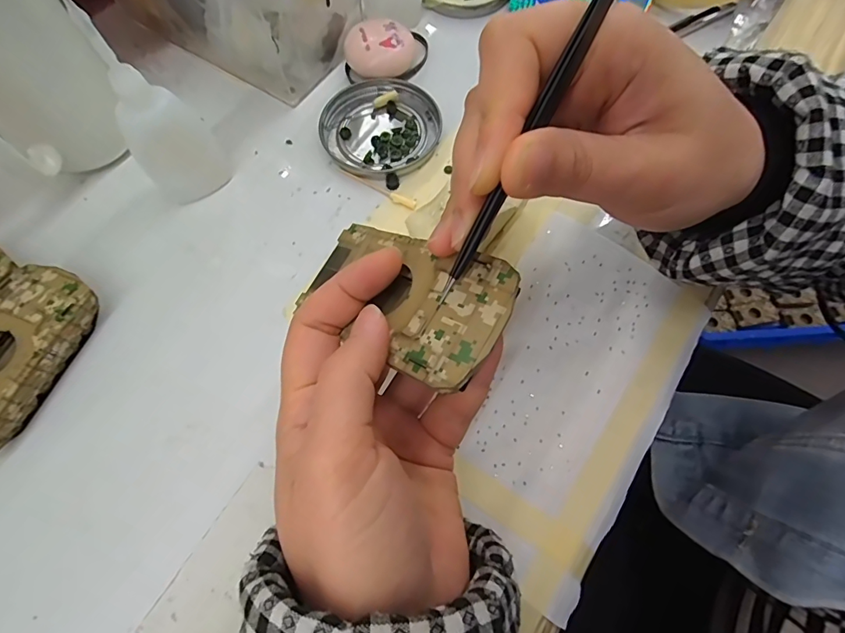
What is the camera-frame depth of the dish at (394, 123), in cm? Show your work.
Opposite edges: (318, 128), (442, 128)
Real span parallel to the image plane ≈ 8.4 cm
Apparent span = 442 − 318 = 124 px
Focal length ≈ 450 px
Depth = focal length × real span ÷ apparent span = 450 × 8.4 ÷ 124 = 30.5 cm
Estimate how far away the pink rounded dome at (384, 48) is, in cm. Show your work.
Opposite edges: (343, 48), (416, 48)
Real span parallel to the image plane ≈ 5.1 cm
Apparent span = 416 − 343 = 73 px
Depth = focal length × real span ÷ apparent span = 450 × 5.1 ÷ 73 = 31.4 cm
